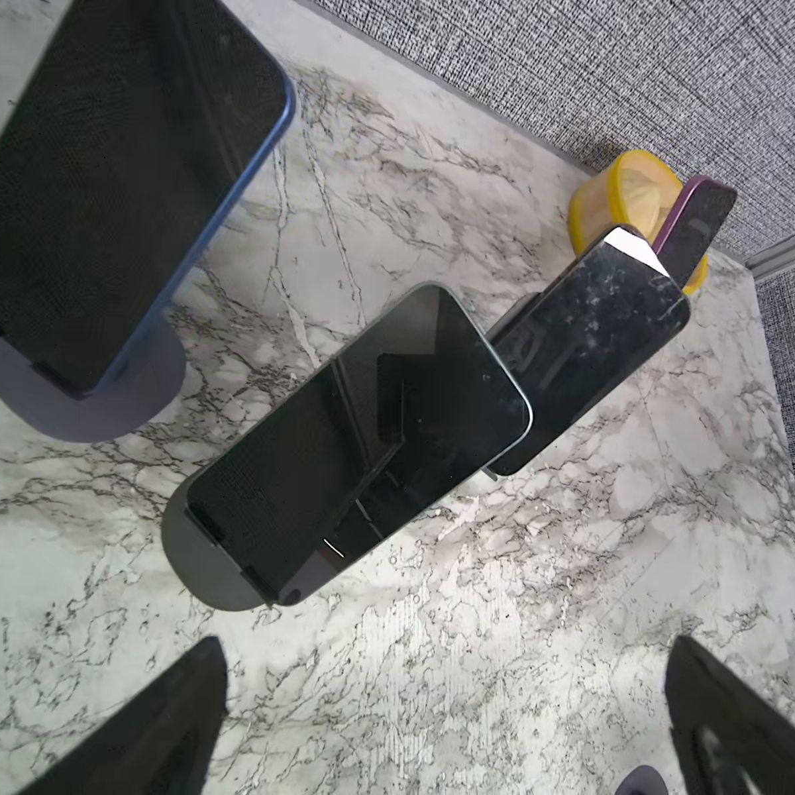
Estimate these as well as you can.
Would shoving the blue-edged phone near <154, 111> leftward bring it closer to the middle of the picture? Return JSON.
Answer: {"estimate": "no"}
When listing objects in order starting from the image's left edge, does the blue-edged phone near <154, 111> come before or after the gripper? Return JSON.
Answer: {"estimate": "before"}
